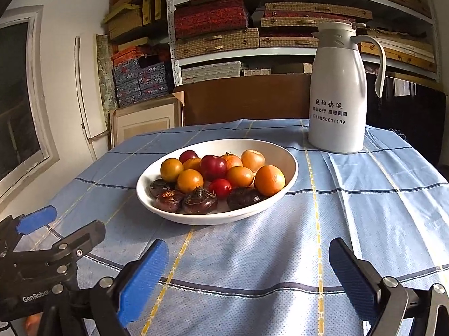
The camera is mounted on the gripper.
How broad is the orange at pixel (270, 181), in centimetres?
3.8

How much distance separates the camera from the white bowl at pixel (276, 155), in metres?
0.357

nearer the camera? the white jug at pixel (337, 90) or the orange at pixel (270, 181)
orange

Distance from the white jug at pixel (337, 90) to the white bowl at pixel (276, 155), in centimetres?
19.1

